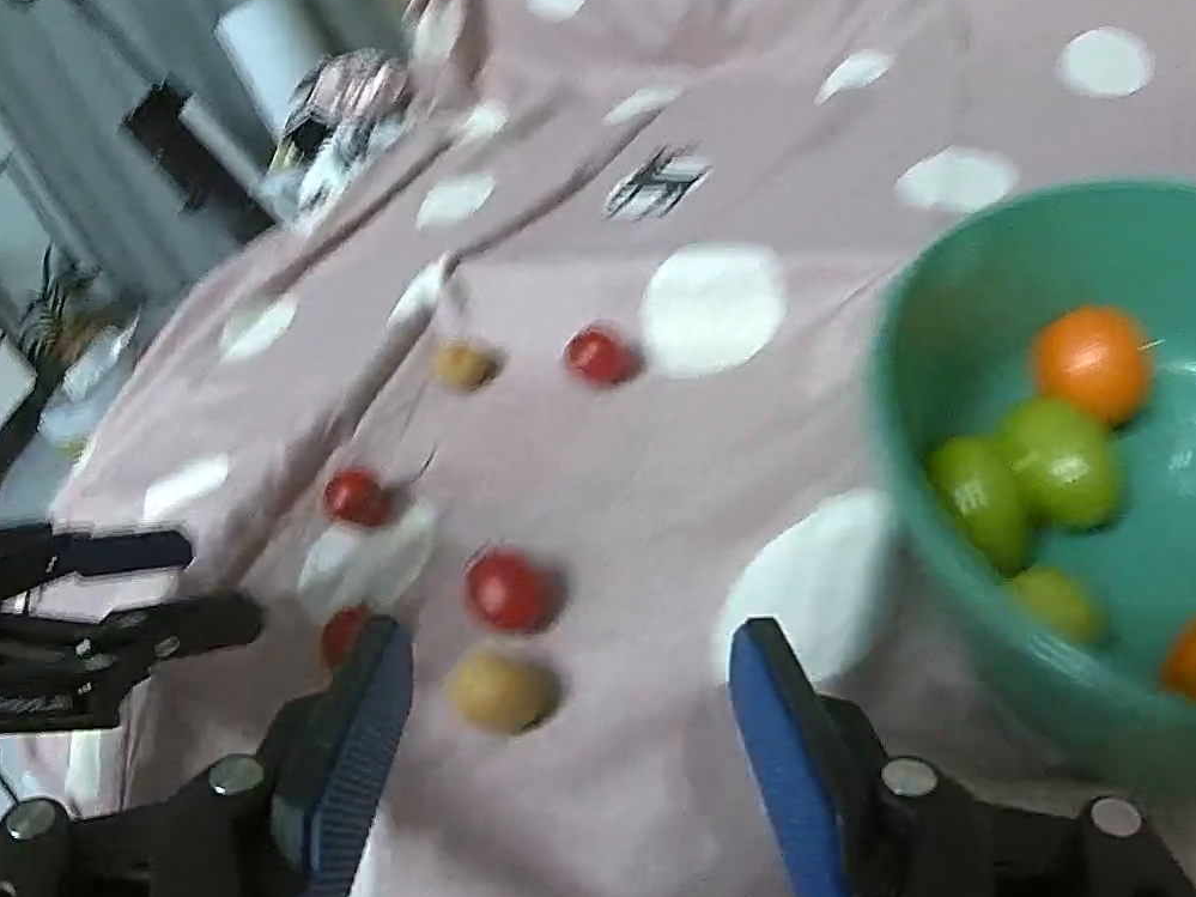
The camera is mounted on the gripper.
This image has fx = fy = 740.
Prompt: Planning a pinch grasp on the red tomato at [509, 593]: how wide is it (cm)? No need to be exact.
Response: Something like 3 cm.

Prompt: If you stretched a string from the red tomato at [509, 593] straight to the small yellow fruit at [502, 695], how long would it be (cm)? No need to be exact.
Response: Roughly 4 cm in a straight line.

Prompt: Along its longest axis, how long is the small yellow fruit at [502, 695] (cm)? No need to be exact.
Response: 4 cm or so.

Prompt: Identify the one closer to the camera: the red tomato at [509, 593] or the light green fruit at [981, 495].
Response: The light green fruit is closer.

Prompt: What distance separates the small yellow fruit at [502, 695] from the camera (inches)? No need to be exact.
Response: Close to 9 in.

